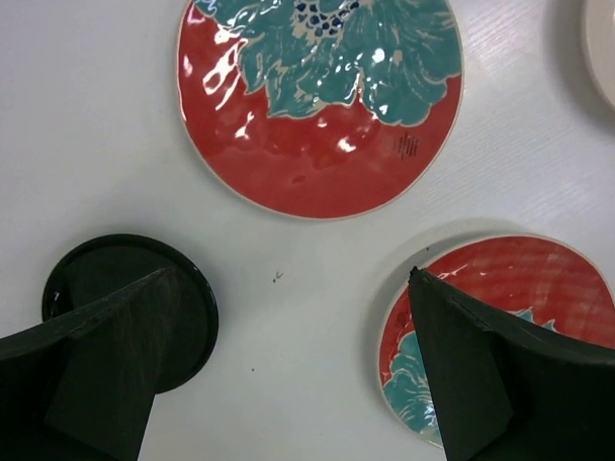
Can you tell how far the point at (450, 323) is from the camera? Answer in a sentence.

The point at (450, 323) is at a depth of 10.6 centimeters.

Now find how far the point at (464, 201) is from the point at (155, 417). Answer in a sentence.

As the crow flies, the point at (155, 417) to the point at (464, 201) is 35.1 centimeters.

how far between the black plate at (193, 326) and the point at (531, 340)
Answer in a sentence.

A straight line from the black plate at (193, 326) to the point at (531, 340) would be 30.8 centimeters long.

